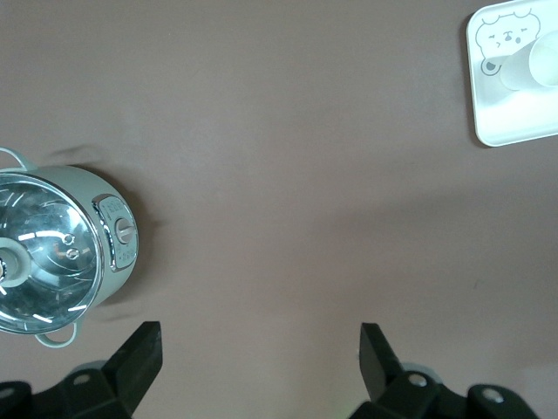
Point [372, 28] lies at roughly 548 millimeters from the camera.
Measured point to point, point [228, 51] and point [497, 256] are 594 millimeters apart.
Between point [372, 28] and point [477, 218], the distance is 374 millimeters.
As the crow flies, point [79, 164] to point [111, 332] is 320 millimeters.
Given point [228, 51] and point [111, 332], the farther one from the lens is point [111, 332].
Point [206, 158] sits 587 millimeters from the camera.
The camera sees point [79, 164] at a depth of 591 millimeters.
By my estimate, point [477, 218] is 599 millimeters from the camera.
